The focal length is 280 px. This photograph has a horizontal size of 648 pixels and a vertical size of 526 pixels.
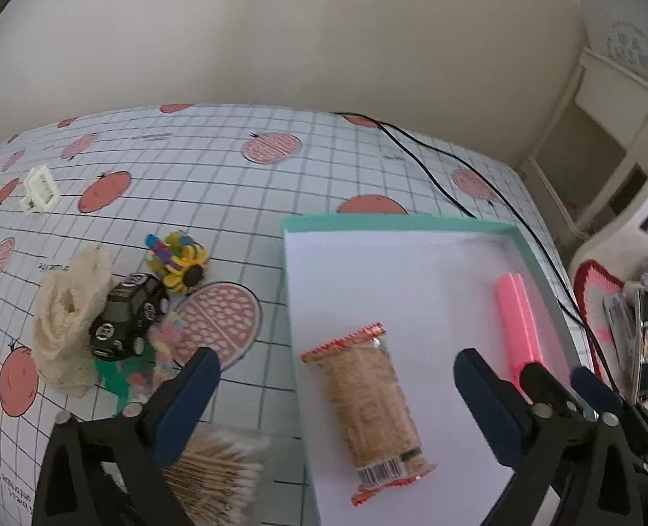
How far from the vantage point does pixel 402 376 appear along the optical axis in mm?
169

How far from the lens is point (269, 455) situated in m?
0.134

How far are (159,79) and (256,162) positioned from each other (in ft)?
1.153

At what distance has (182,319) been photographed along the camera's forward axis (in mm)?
175

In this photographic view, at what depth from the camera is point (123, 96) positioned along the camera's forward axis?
1.296ft

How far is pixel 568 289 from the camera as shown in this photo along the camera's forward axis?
9.45 inches

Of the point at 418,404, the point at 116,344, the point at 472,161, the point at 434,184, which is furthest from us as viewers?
the point at 472,161

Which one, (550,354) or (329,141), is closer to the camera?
(550,354)

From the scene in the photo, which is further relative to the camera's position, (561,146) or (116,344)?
(561,146)

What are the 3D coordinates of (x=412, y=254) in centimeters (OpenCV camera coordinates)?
(7.4, -0.7, 23.0)

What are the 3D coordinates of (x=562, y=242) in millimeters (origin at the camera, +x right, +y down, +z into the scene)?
(371, -35, 327)

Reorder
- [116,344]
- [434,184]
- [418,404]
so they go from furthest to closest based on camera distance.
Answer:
[434,184], [418,404], [116,344]

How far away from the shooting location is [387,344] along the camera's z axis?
181 mm

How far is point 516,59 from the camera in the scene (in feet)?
0.971

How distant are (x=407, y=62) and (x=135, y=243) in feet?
1.469

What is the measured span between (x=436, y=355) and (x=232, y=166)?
25.9cm

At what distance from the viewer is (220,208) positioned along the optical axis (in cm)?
23.8

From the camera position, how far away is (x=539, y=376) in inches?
3.29

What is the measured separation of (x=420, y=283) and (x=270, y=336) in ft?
0.396

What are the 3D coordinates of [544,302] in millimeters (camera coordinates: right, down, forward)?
(204, 36, 203)

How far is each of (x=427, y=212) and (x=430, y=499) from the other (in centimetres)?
25.2

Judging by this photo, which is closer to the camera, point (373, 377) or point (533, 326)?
point (373, 377)

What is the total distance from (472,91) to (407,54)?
0.129 metres
